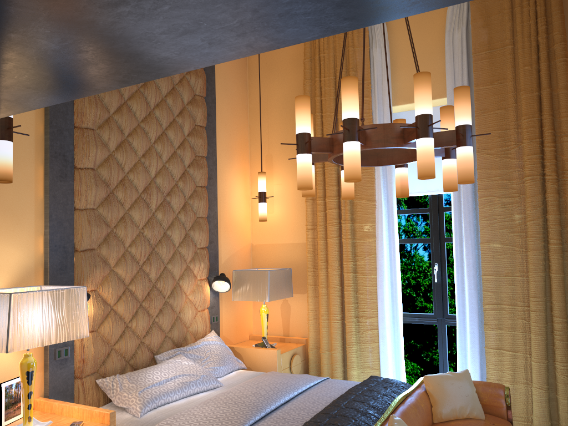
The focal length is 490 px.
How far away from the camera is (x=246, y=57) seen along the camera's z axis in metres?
5.67

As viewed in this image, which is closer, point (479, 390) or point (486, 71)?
point (479, 390)

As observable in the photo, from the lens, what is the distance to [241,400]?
130 inches

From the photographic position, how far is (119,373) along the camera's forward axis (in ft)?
12.1

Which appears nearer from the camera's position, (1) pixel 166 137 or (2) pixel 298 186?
(2) pixel 298 186

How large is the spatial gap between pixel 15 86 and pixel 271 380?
115 inches

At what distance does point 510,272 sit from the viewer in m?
4.17

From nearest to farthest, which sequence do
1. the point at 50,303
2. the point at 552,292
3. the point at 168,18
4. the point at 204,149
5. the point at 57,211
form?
the point at 168,18 < the point at 50,303 < the point at 57,211 < the point at 552,292 < the point at 204,149

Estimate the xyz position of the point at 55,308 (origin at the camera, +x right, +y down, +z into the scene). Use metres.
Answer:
(-1.25, 0.47, 2.68)

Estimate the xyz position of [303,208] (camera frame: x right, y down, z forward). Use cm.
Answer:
(21, -16, 527)

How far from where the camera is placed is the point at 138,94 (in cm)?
402

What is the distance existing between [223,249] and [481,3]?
10.9 ft

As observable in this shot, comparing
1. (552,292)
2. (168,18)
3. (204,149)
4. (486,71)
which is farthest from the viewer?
(204,149)

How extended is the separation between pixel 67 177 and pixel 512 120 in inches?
141

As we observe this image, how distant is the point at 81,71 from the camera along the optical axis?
135 cm

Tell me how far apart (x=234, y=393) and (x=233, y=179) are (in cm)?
250

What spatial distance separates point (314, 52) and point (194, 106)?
1418 millimetres

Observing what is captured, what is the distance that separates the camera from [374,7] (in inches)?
40.6

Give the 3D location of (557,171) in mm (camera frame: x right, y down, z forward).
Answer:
(2240, -423, 4024)

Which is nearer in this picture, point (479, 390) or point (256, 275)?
point (479, 390)

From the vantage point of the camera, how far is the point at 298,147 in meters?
2.77

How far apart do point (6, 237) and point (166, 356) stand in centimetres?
161

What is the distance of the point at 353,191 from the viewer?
3.36 meters
